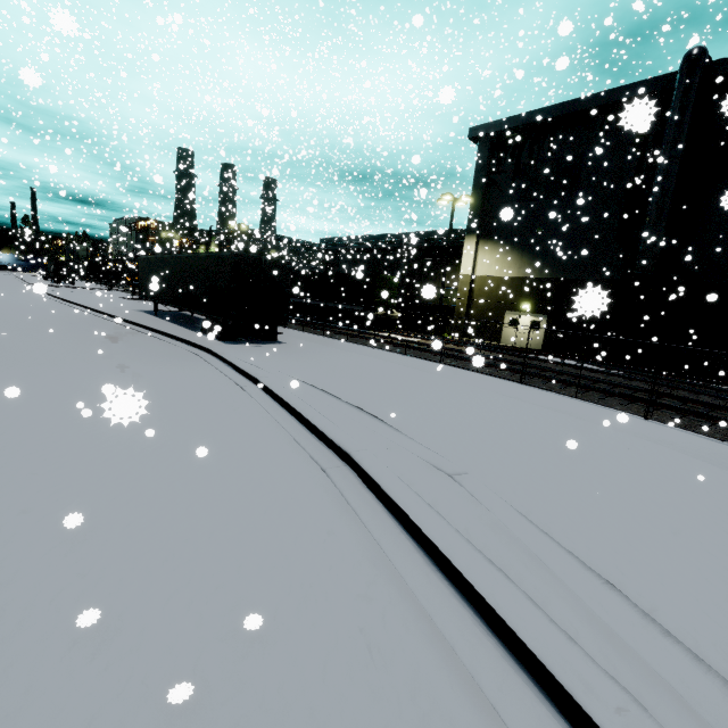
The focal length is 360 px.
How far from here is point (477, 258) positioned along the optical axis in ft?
94.0

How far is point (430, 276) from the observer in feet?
111

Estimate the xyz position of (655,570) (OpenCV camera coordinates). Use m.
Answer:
(2.91, 2.06, 3.62)

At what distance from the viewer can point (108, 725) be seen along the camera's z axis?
2176 millimetres

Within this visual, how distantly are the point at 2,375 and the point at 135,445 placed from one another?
5942 mm

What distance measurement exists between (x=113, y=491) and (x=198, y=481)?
959mm

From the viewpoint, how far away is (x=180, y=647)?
2.67m

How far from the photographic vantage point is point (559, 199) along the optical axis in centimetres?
2431

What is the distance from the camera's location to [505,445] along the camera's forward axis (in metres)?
6.61

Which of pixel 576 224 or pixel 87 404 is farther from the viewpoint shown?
pixel 576 224

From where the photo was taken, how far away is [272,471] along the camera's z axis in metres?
5.37

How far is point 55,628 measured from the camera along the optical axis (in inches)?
107

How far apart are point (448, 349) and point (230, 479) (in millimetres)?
15837

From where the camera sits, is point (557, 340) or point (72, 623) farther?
point (557, 340)

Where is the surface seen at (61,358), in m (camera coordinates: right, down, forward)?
(-9.12, -0.15, 10.99)

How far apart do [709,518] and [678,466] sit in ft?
6.47

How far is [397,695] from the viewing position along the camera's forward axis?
2.49 meters

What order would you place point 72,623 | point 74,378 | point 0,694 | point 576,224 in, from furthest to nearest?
point 576,224, point 74,378, point 72,623, point 0,694

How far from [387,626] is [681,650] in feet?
7.21

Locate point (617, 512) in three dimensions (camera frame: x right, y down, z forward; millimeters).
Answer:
(3235, 1897, 4652)

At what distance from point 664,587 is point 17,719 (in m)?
5.03

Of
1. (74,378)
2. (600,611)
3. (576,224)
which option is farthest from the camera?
(576,224)
